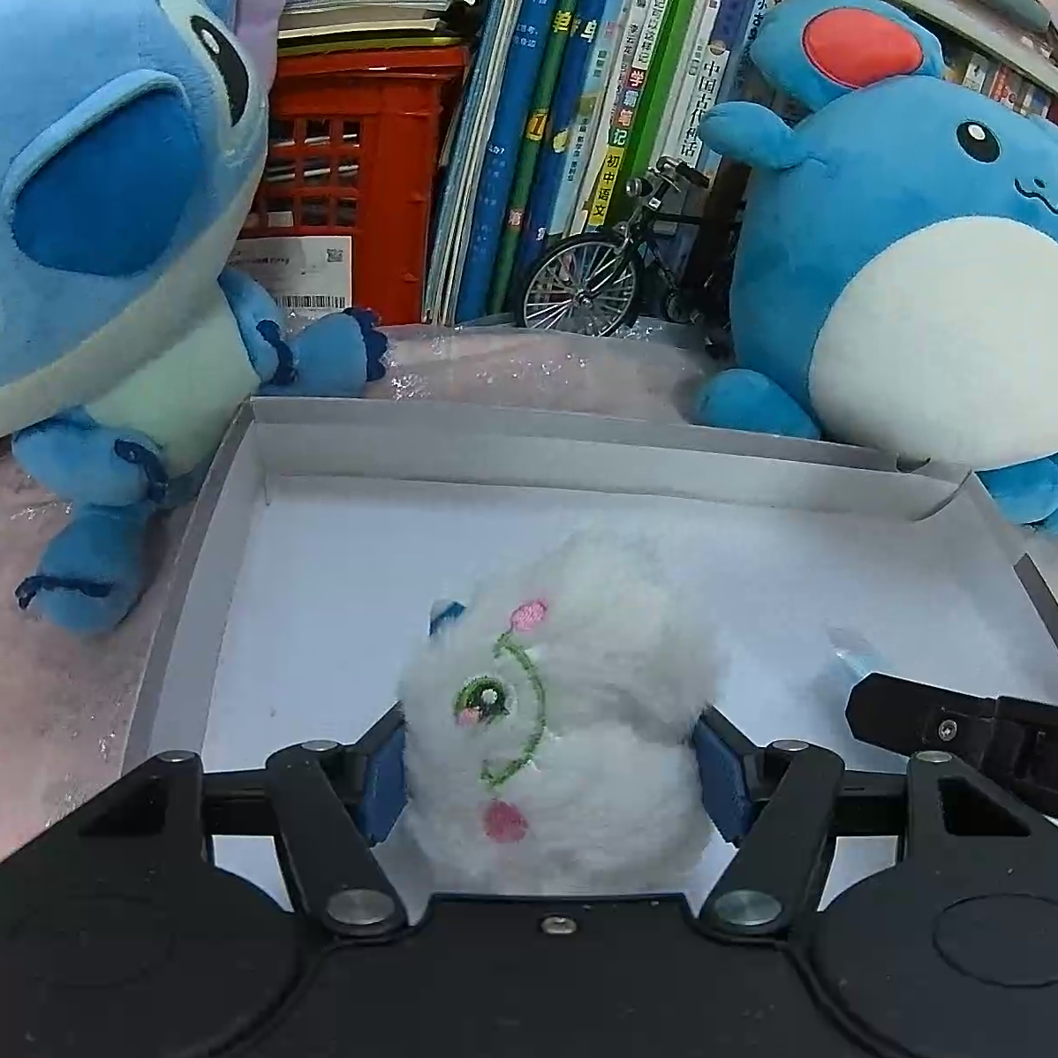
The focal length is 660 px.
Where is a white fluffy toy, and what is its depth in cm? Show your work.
Pixel: (554, 703)
Edges: (405, 715), (699, 715)
Size in pixels = 699 - 405 = 294 px
Physical size ≈ 6.0 cm
Depth = focal length × physical size / size in pixels = 660 × 6.0 / 294 = 13.5 cm
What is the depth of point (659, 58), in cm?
23.2
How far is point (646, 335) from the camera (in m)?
0.318
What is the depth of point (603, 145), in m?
0.255
